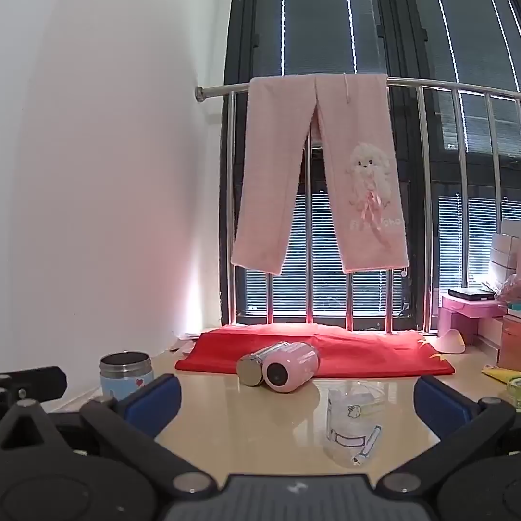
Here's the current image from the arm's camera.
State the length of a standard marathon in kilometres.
About 42.2 kilometres
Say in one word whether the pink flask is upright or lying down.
Lying
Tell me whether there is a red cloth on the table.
Yes, there is.
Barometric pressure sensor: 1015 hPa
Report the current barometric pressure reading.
The barometric pressure reading is 1015 hPa.
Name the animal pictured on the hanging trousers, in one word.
Dog
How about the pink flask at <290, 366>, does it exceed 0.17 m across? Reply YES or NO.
NO
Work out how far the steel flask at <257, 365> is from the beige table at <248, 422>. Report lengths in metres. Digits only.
0.167
